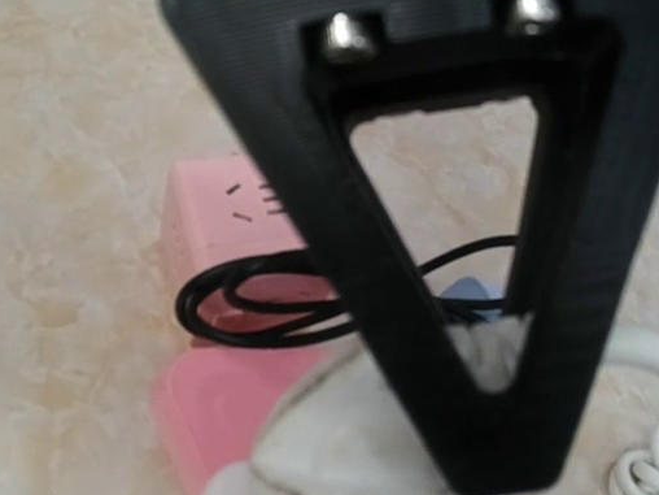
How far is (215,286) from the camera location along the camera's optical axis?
231mm

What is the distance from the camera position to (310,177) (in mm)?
77

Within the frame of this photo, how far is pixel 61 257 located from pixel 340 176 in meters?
0.246

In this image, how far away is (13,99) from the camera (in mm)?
328

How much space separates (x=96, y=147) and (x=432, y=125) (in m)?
0.201

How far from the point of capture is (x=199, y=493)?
8.65 inches

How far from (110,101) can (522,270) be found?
0.969 feet

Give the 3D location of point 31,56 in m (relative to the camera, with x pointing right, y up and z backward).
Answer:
(-0.167, 0.107, -0.347)

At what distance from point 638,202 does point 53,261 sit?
10.55 inches

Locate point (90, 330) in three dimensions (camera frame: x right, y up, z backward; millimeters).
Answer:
(-103, -36, -276)

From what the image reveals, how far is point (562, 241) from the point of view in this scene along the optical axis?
7.8 cm

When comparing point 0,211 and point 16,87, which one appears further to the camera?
point 16,87

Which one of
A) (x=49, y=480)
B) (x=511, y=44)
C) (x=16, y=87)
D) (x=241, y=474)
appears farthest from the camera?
(x=16, y=87)

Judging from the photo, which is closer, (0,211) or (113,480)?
(113,480)

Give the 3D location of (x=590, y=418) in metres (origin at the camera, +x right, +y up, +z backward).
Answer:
(0.137, -0.089, -0.325)

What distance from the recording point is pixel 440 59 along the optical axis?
8.1 centimetres

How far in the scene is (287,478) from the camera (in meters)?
0.092

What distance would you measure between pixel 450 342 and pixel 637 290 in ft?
1.144

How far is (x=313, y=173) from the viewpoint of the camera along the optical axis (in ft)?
0.252

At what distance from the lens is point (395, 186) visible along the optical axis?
0.370 meters

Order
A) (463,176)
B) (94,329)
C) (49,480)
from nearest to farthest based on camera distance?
(49,480) < (94,329) < (463,176)

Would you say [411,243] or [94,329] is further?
[411,243]

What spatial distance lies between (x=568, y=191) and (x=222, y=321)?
0.179 meters
